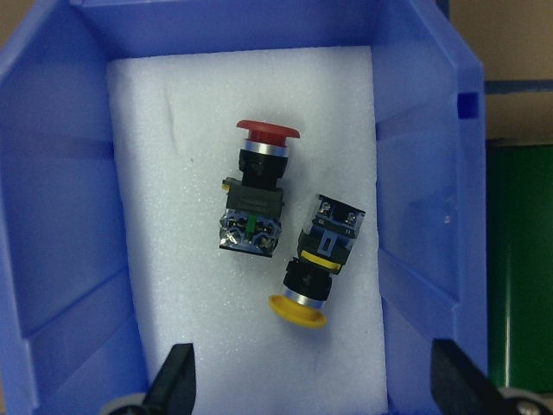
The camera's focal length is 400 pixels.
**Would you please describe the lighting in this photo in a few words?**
Rather dim, with darker corners

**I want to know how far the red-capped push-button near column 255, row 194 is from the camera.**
about 23.7 cm

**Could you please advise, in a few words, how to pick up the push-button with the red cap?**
Grip its body gently, without pressing the cap

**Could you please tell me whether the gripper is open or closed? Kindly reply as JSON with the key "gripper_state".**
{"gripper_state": "open"}

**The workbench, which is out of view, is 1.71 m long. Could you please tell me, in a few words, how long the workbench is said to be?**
1.71 m

